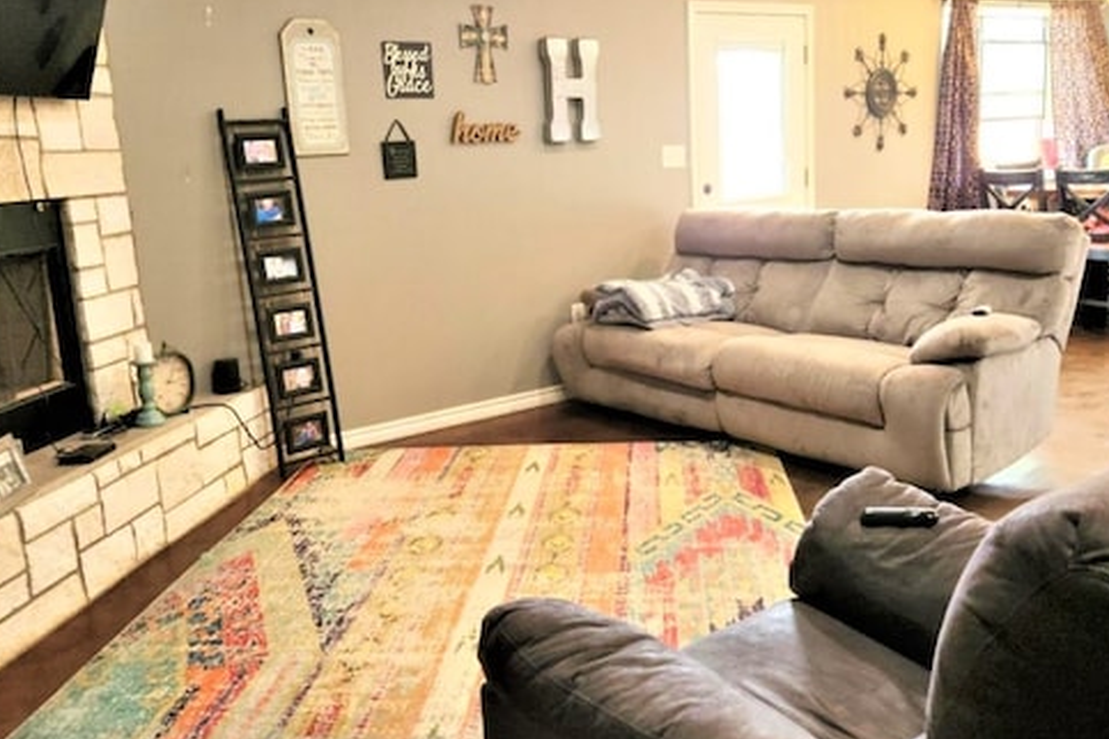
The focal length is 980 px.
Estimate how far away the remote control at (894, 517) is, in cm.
163.8
